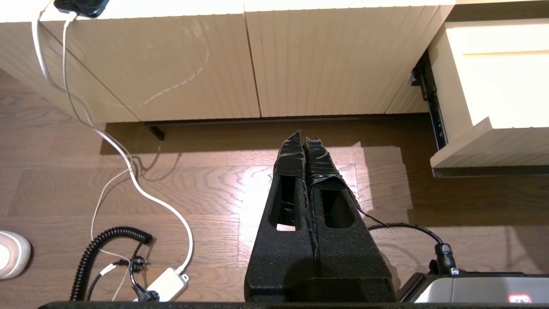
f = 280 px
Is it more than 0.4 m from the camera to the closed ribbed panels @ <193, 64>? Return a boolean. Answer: true
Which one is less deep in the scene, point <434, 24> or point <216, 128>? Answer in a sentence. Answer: Point <434, 24> is nearer the lens.
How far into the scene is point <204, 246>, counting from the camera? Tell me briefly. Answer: About 0.741 m from the camera.
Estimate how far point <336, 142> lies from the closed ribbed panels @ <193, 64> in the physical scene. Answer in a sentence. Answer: My estimate is 0.467 m.
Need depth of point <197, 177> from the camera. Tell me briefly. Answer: Around 0.808 m.
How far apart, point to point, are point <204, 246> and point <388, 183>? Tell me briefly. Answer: About 0.530 m, straight-line.
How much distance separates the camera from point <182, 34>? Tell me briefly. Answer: Approximately 0.446 m.
